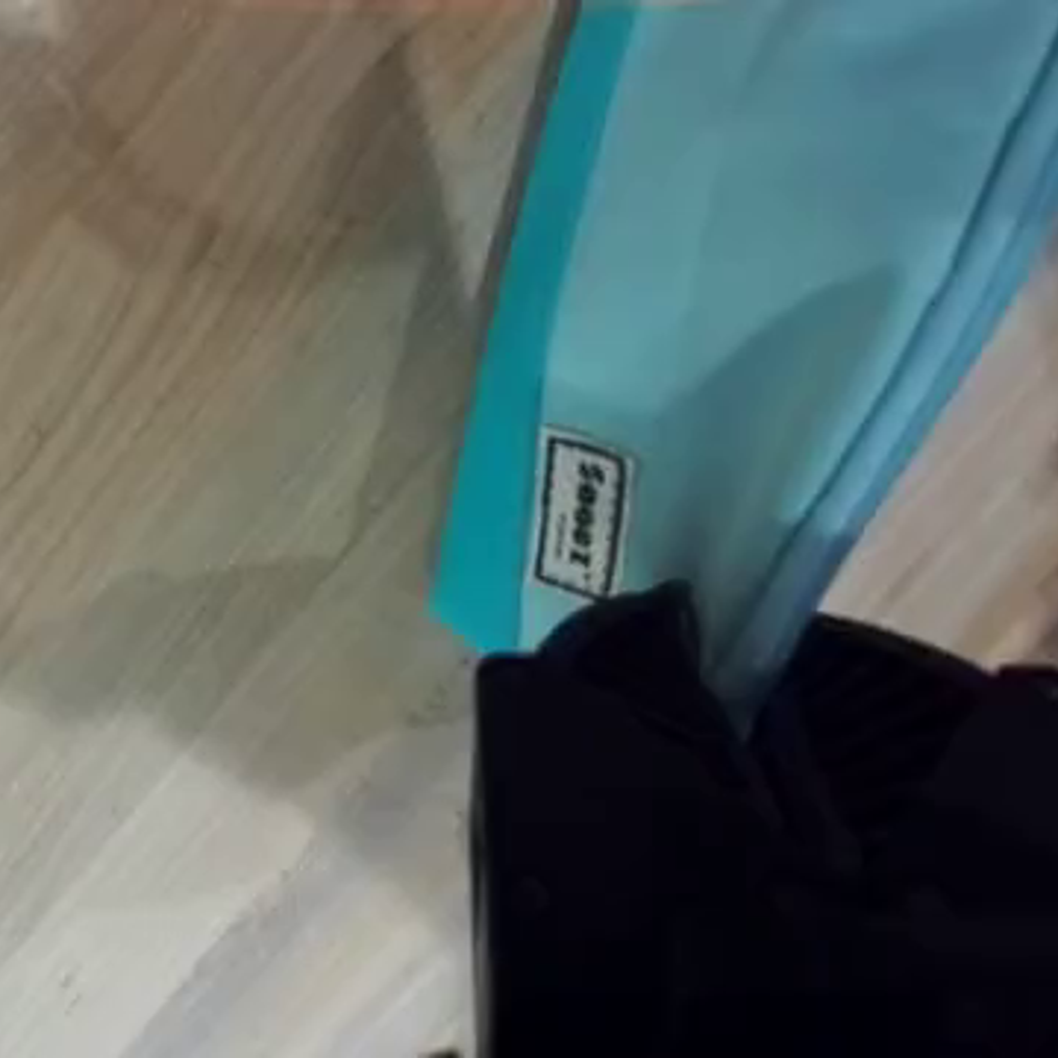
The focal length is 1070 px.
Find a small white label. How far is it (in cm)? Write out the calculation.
Location: (586, 498)
Edges: (578, 591), (588, 441)
Span in pixels = sqrt((588 - 578)**2 + (591 - 441)**2) = 150 px
Actual span ~ 2.9 cm
Distance = focal length * actual span / span in pixels = 1070 * 2.9 / 150 = 20.7 cm
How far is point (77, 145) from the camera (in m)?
0.188
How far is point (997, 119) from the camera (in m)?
0.171
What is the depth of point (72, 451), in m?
0.210
